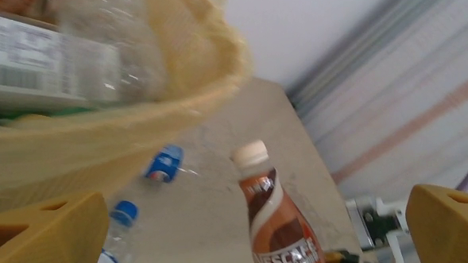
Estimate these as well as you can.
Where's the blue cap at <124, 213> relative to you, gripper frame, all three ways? Left by 15.9 cm, down by 23.3 cm, forward by 20.2 cm
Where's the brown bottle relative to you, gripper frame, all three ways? Right by 2.8 cm, down by 15.7 cm, forward by 9.8 cm
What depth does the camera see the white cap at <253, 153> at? ~27.8 cm
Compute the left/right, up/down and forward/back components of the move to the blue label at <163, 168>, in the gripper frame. Left by 12.9 cm, down by 22.8 cm, forward by 27.9 cm
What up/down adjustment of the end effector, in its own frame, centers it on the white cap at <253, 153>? Down by 10.3 cm
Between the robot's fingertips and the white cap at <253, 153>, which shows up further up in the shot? The white cap at <253, 153>
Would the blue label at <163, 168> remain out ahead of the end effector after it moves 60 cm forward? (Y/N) N
